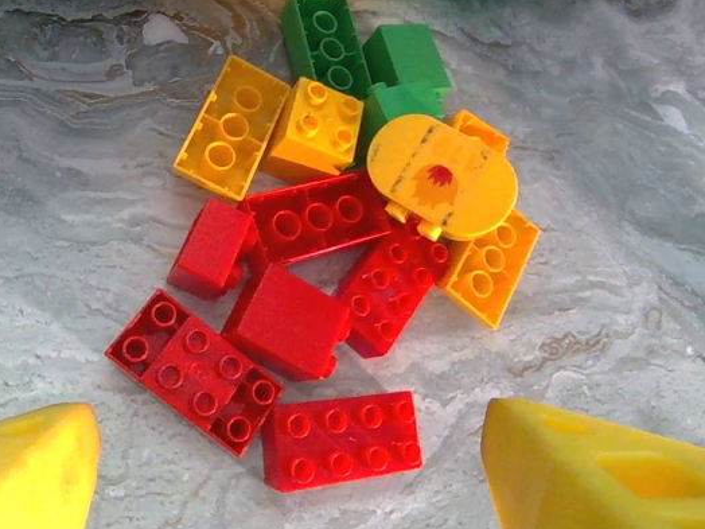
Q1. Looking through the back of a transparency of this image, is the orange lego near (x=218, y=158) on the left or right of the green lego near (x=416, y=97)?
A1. Right.

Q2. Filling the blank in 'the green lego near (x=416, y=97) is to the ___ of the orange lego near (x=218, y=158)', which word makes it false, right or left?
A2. Left.

